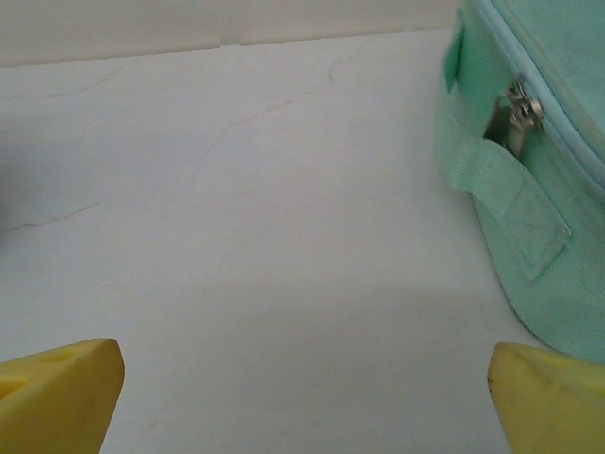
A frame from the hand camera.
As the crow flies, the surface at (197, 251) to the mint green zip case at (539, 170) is 6.8 inches.
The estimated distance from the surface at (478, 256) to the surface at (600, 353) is 2.5 inches.
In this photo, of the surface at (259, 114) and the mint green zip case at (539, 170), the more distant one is the surface at (259, 114).
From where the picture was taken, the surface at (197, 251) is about 8.4 inches away.
